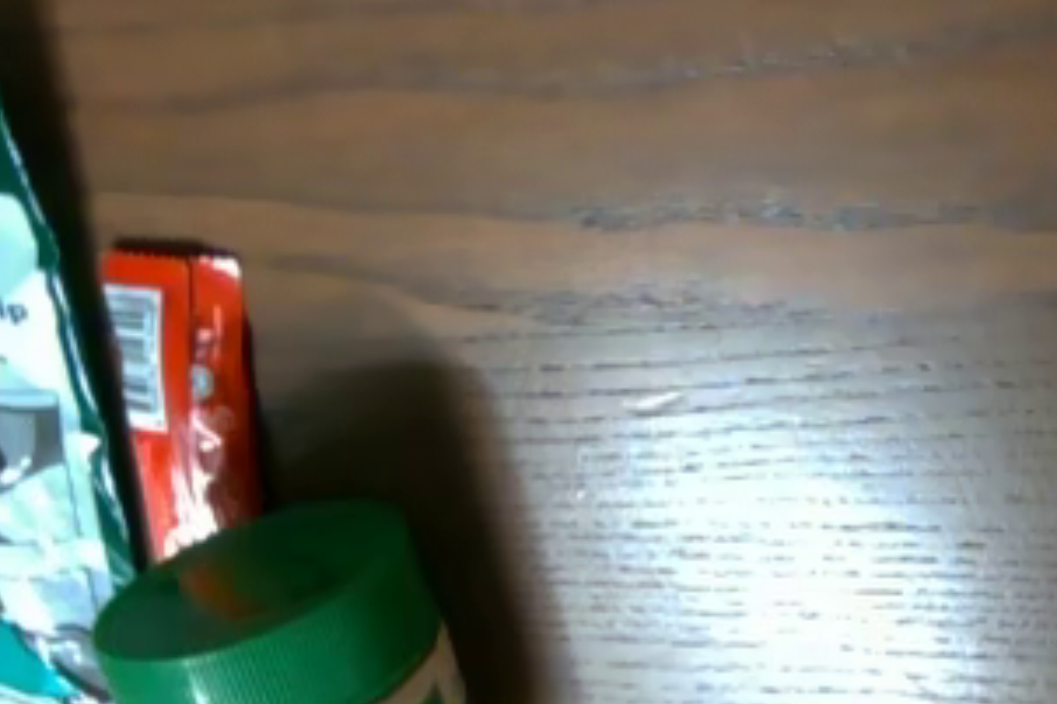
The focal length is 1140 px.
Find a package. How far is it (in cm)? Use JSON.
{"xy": [173, 288], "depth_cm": 25.2}
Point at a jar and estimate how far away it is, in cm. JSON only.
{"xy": [274, 642], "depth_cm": 21.1}
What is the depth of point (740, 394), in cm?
22.9
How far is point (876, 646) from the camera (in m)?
0.242
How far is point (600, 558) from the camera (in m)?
0.253
